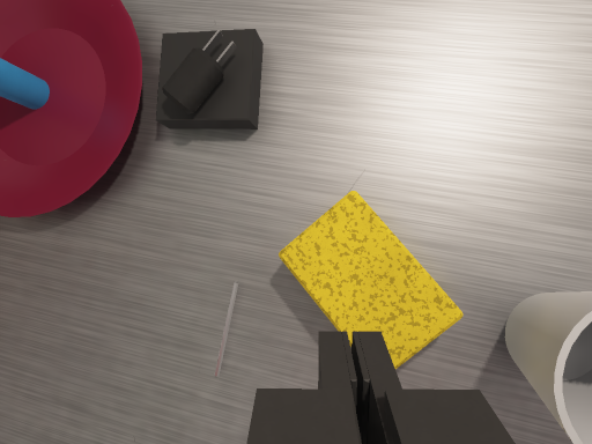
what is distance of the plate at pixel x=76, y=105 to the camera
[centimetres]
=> Approx. 29.6 cm
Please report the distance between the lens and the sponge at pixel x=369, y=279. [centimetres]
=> Approx. 21.5 cm
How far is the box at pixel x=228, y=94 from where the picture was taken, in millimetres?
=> Approx. 254 mm
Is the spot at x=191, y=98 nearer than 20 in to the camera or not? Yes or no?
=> Yes
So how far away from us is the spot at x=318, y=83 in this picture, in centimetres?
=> Approx. 26.5 cm
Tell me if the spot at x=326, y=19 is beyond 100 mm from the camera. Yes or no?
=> Yes
